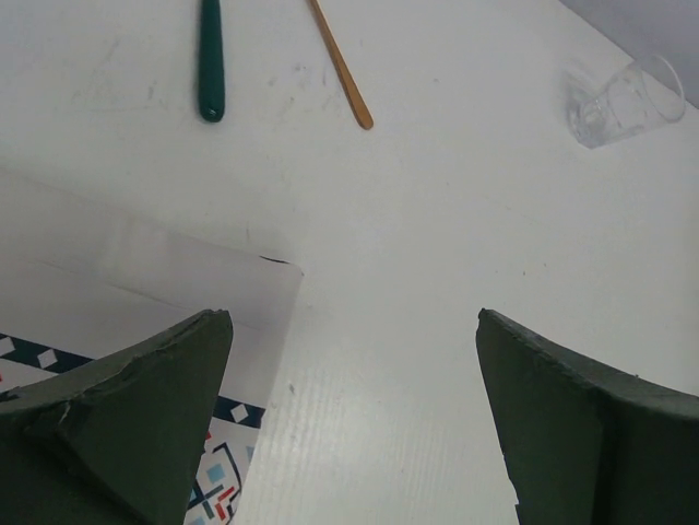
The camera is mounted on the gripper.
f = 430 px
### Of the two, the surface at (x=255, y=454) and the surface at (x=354, y=161), which one is farther back?
surface at (x=354, y=161)

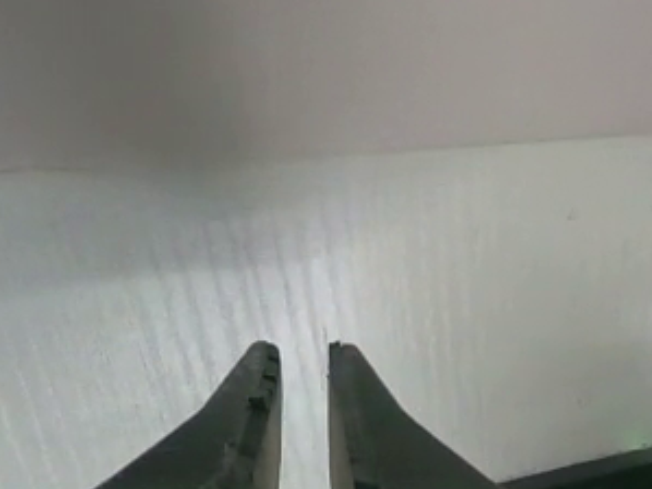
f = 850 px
### Of the two, the surface at (x=114, y=354) and the surface at (x=182, y=79), which one is farther back?
surface at (x=114, y=354)

